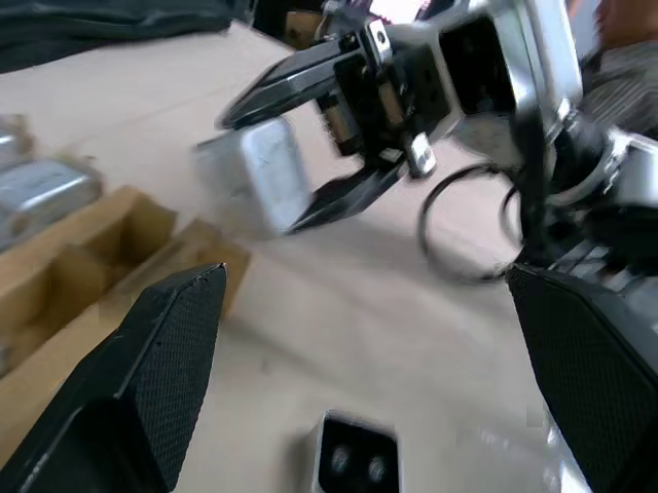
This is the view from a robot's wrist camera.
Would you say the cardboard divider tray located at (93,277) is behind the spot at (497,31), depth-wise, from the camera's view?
Yep.

